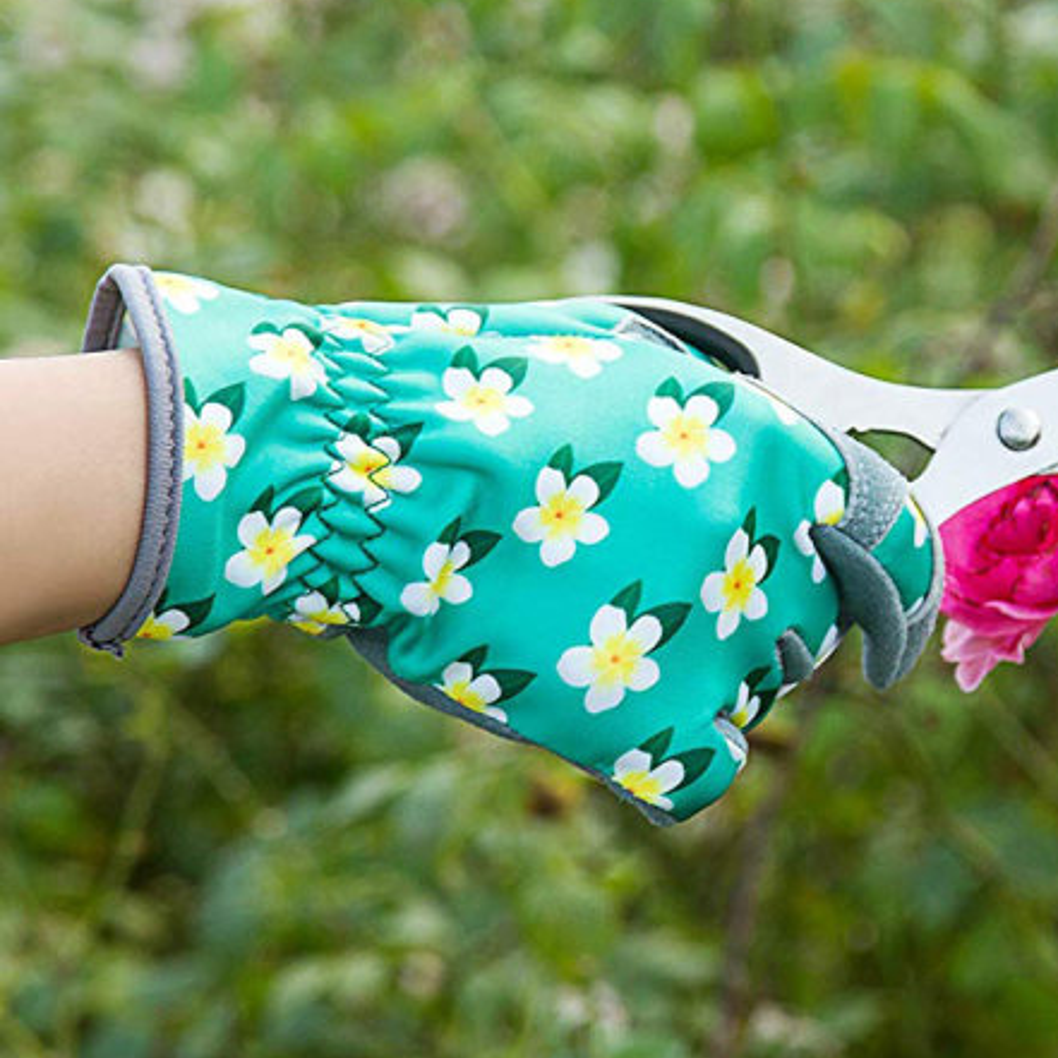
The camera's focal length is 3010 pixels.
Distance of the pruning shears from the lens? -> 64.8 cm
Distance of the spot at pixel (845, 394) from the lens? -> 66.7 cm
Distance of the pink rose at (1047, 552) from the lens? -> 63.2 cm
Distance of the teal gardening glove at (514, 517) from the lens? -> 62.2 cm
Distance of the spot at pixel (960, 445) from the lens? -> 65.6 cm
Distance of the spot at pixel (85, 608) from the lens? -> 61.2 cm
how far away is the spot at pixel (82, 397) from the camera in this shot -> 60.7 cm
